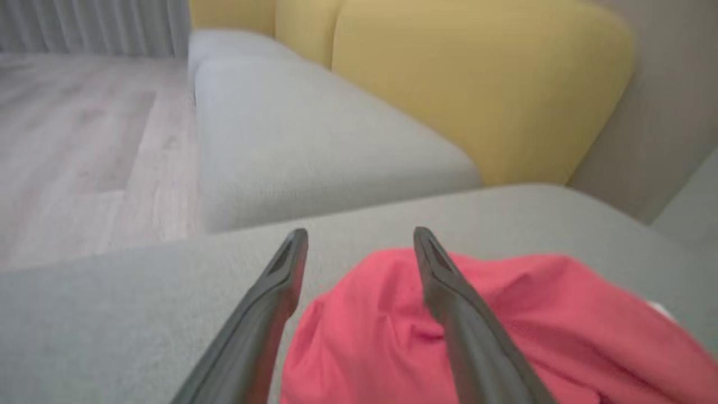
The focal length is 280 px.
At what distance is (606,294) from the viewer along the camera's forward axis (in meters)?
0.162

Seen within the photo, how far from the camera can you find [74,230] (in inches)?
28.93

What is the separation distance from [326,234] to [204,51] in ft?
4.718

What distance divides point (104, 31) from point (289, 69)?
106.06 inches

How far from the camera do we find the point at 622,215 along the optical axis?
0.466 meters

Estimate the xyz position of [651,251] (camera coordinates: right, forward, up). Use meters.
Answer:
(0.424, 0.380, -0.053)

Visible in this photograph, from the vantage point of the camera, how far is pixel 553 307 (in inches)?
6.11

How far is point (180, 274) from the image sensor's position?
22.9cm

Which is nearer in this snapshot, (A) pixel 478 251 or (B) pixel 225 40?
(A) pixel 478 251

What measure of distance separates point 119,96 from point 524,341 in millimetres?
2236

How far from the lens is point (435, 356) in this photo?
0.137 meters

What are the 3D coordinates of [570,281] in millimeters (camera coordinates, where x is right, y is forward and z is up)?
(128, 163, -41)

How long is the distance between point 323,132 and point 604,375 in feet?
1.766

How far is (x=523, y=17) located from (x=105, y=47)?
3.488m

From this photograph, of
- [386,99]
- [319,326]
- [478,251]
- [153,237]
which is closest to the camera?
[319,326]

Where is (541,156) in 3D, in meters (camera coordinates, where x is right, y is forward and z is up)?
(0.430, 0.640, 0.137)

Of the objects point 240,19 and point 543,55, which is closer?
point 543,55

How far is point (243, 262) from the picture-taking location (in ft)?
0.817

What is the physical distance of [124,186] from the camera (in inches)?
36.22

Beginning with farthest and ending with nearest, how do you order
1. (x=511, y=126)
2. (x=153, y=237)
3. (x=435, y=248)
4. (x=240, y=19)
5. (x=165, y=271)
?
(x=240, y=19) > (x=153, y=237) > (x=511, y=126) > (x=165, y=271) > (x=435, y=248)

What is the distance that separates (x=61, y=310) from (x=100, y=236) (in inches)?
29.36

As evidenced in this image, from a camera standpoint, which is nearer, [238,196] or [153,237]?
[238,196]

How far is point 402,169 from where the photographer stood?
0.540m
